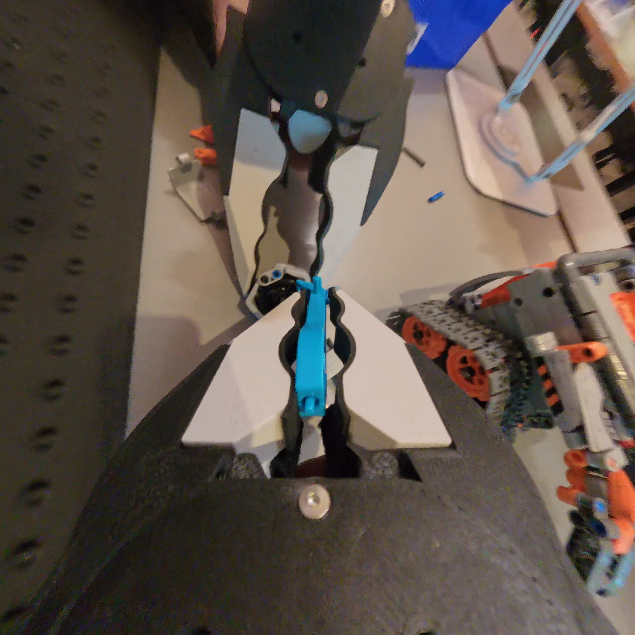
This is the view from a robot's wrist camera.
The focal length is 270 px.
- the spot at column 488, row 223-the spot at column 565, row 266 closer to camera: The spot at column 565, row 266.
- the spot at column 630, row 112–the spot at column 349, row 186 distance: 197.6 cm.
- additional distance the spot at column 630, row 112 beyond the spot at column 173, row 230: 103.2 cm.
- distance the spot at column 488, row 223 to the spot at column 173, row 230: 33.9 cm.
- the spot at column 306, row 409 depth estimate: 7.6 cm.
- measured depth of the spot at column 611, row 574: 12.2 cm.
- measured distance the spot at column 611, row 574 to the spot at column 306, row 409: 17.2 cm.
